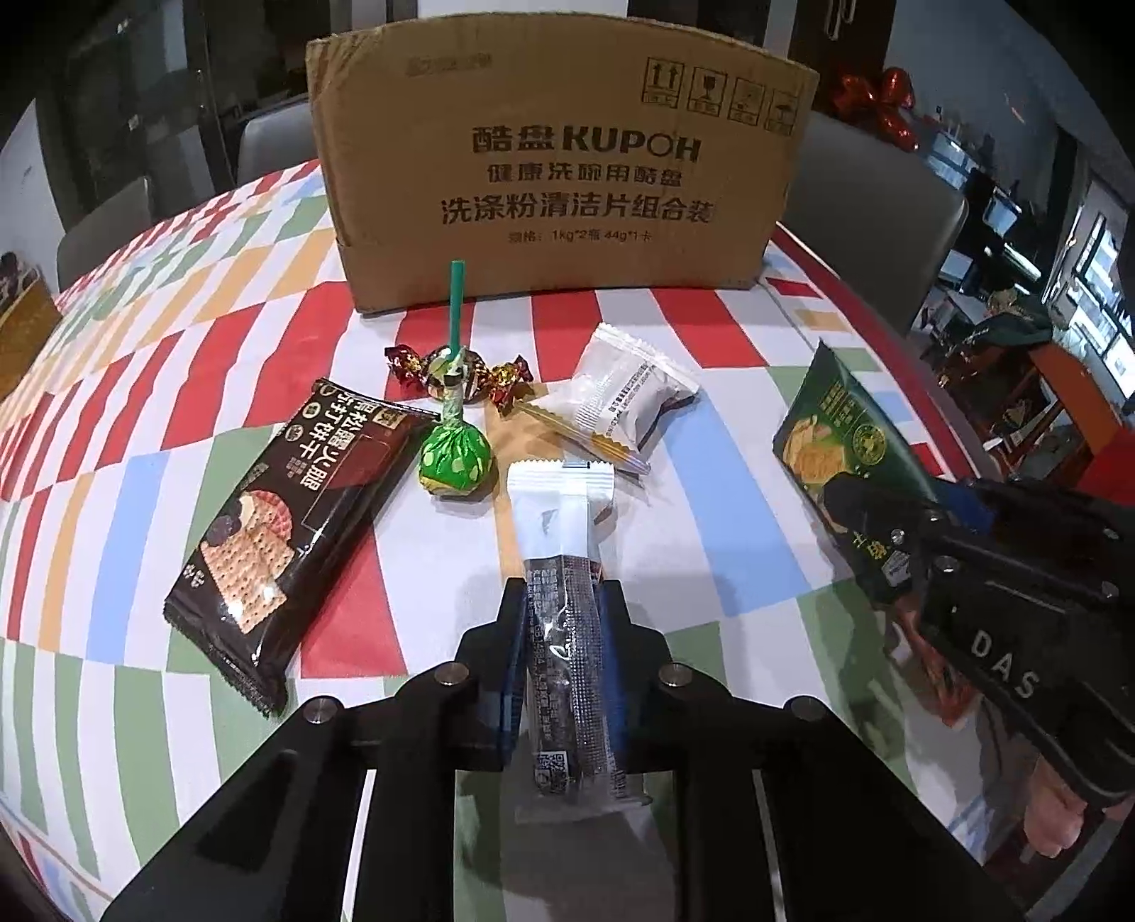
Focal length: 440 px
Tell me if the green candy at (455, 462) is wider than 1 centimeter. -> yes
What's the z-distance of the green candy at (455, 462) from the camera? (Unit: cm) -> about 13.5 centimeters
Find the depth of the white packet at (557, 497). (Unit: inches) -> about 5.1 inches
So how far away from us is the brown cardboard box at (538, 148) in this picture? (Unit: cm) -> about 14.6 centimeters
